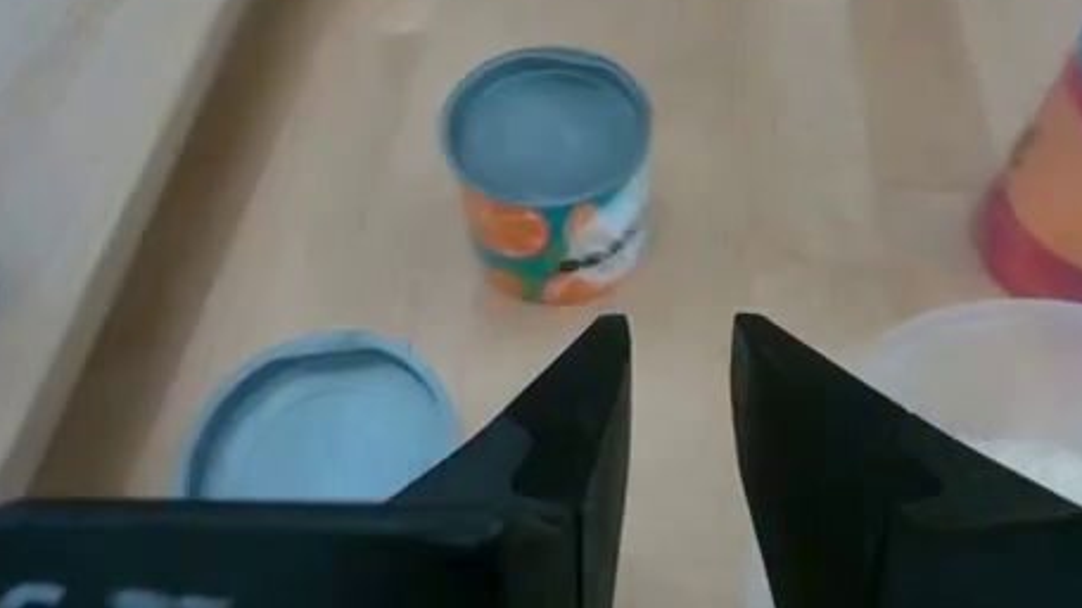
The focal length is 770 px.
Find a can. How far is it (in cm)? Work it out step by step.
Location: (546, 110)
Opposite edges: (545, 48), (545, 302)
Span in the image = 302 − 48 = 254 px
Actual span ≈ 8.4 cm
Distance from the camera = focal length × actual span ÷ span in the image = 770 × 8.4 ÷ 254 = 25.5 cm
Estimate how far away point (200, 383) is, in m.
0.25
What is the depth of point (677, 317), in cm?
25.9
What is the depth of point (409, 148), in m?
0.30
